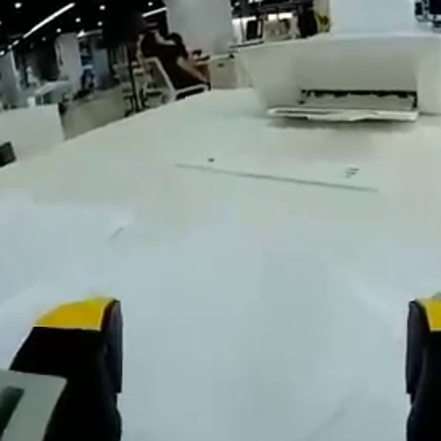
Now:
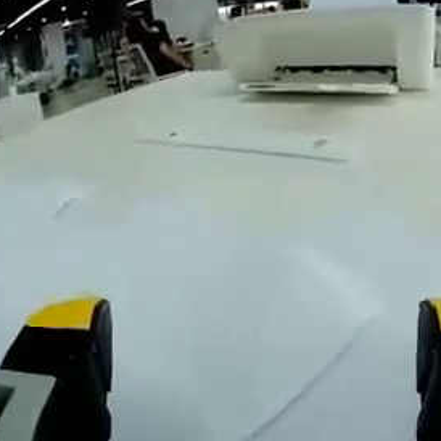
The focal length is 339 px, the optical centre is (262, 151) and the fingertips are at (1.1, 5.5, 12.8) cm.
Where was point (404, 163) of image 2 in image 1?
[429, 191]
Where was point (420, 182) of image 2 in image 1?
out of view
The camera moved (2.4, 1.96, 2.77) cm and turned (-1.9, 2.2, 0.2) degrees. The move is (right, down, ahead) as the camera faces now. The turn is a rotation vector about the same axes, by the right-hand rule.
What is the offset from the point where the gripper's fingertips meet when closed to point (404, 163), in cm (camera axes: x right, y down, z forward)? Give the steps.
Same point in image 1: (429, 191)
Lens distortion: too large to triangulate
Depth ≈ 27.8 cm
Right of the camera ≈ 12.4 cm
Down from the camera ≈ 1.0 cm
From the fingertips = (right, down, depth) − fingertips = (12.4, 1.0, 27.8) − (1.1, 5.5, 12.8) = (11.3, -4.5, 15.0) cm
If I closed now, would that point be between the fingertips? no
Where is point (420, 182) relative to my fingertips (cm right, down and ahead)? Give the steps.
Same point in image 1: out of view, so can't triangulate
Depth ≈ 24.1 cm
Right of the camera ≈ 12.2 cm
Down from the camera ≈ 2.4 cm
From the fingertips = (right, down, depth) − fingertips = (12.2, 2.4, 24.1) − (1.1, 5.5, 12.8) = (11.1, -3.1, 11.3) cm
If I closed now, would that point be between the fingertips? no
